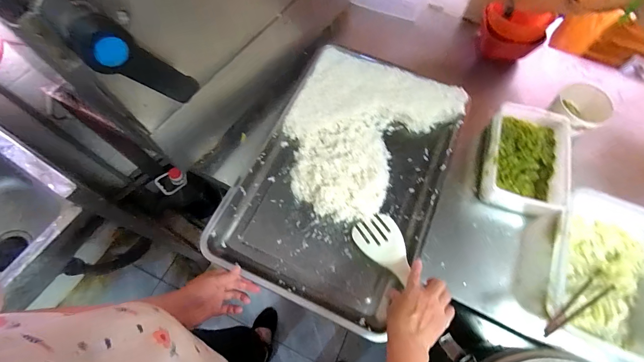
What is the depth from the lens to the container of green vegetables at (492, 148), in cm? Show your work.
Edges: (524, 105), (524, 215)
True size across the line of sight ≈ 23.6 cm
Size in the image = 215 - 105 = 110 px
Focal length ≈ 310 px
Depth = focal length × true size / size in the image = 310 × 23.6 / 110 = 66.5 cm
